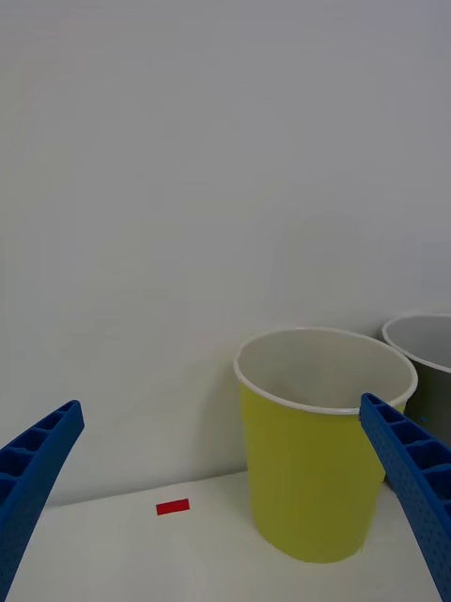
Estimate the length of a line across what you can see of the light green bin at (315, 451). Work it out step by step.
Actual span ≈ 29.0 cm
Edges: (268, 541), (340, 330)
Span in the image = √((340 - 268)² + (541 - 330)²) = 223 px
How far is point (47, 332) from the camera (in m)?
0.449
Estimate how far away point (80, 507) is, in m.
0.518
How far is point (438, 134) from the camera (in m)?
0.497
